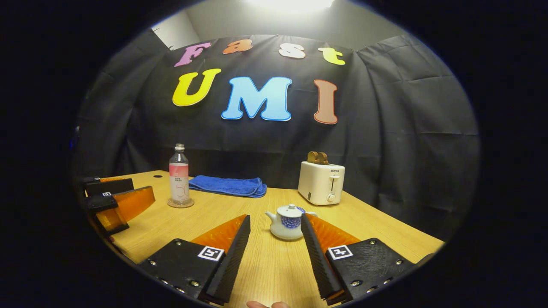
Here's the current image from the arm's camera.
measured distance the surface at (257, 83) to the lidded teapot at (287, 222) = 70.4 centimeters
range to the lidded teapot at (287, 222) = 23.2 centimeters
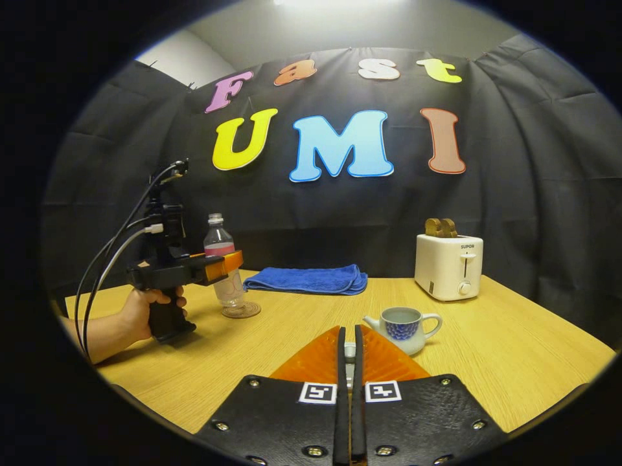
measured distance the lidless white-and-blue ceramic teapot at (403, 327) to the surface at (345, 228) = 44.3 centimeters
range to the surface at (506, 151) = 39.8 centimeters
